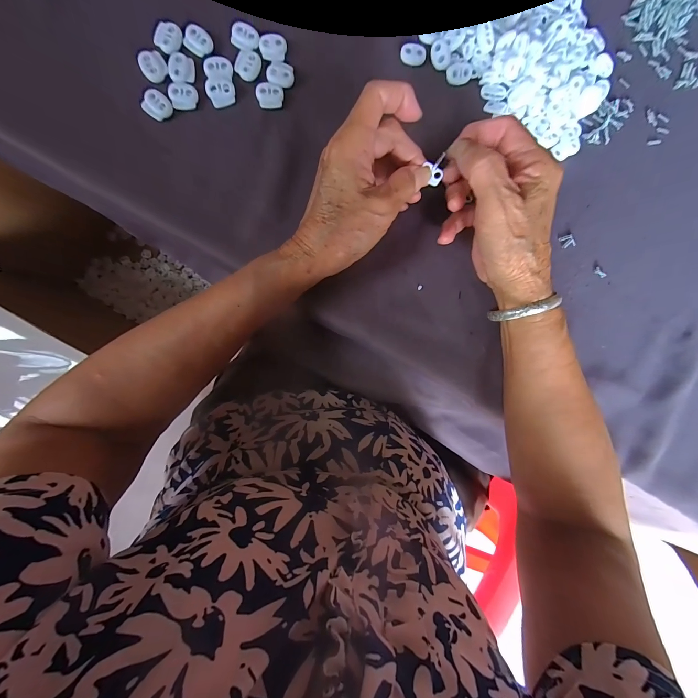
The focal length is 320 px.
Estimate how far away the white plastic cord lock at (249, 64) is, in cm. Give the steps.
Edges: (247, 50), (247, 82)
Actual size ≈ 2.6 cm
Size in pixels = 82 - 50 = 32 px
Distance = focal length × actual size / size in pixels = 320 × 2.6 / 32 = 26.0 cm
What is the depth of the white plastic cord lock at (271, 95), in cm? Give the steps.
Edges: (255, 95), (284, 95)
Actual size ≈ 2.4 cm
Size in pixels = 284 - 255 = 29 px
Distance = focal length × actual size / size in pixels = 320 × 2.4 / 29 = 26.5 cm
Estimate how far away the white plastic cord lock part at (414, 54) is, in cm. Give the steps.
Edges: (399, 53), (426, 53)
Actual size ≈ 2.4 cm
Size in pixels = 426 - 399 = 27 px
Distance = focal length × actual size / size in pixels = 320 × 2.4 / 27 = 28.4 cm
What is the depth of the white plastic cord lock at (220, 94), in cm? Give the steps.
Edges: (206, 93), (235, 93)
Actual size ≈ 2.4 cm
Size in pixels = 235 - 206 = 29 px
Distance = focal length × actual size / size in pixels = 320 × 2.4 / 29 = 26.5 cm
